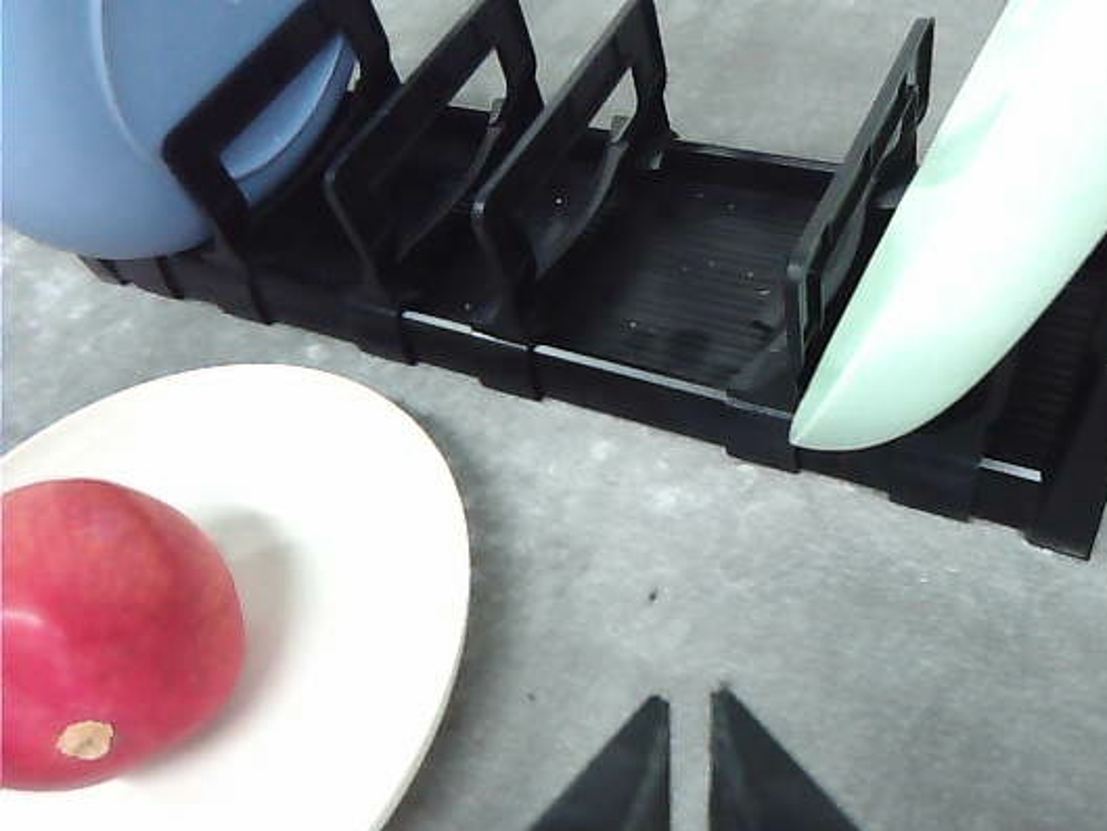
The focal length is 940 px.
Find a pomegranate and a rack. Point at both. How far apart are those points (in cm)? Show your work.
Pomegranate: at (122, 612), depth ≈ 22.6 cm
Rack: at (630, 271), depth ≈ 33.1 cm
Offset across the image ≈ 15.6 cm
Depth offset = 33.1 − 22.6 = 10.5 cm
Total distance = √(offset across the image² + depth offset²) = √(15.6² + 10.5²) = 18.8 cm
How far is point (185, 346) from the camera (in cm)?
36.4
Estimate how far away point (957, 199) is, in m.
0.142
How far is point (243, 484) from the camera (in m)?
0.320
